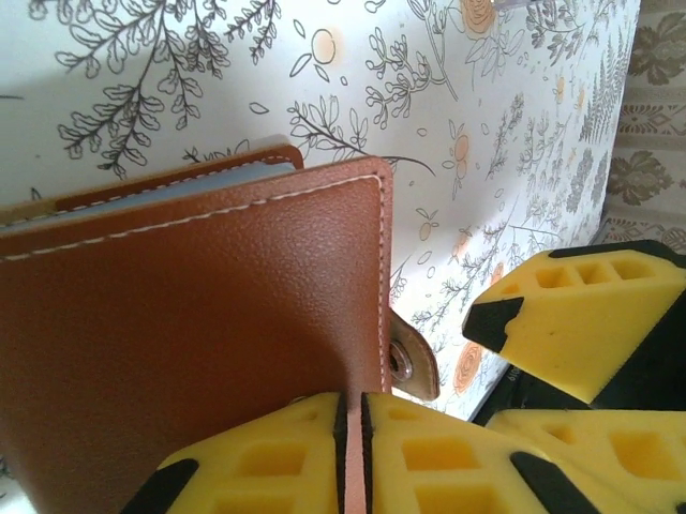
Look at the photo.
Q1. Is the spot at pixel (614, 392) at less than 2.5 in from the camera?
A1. nope

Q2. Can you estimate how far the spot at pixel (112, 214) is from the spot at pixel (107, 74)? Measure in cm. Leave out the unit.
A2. 3.4

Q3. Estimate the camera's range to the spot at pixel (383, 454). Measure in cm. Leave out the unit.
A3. 6.3

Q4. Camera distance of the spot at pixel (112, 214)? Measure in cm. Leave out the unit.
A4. 5.9

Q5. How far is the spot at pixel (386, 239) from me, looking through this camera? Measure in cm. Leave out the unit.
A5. 8.7

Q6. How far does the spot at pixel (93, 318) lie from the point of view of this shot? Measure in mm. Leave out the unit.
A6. 62

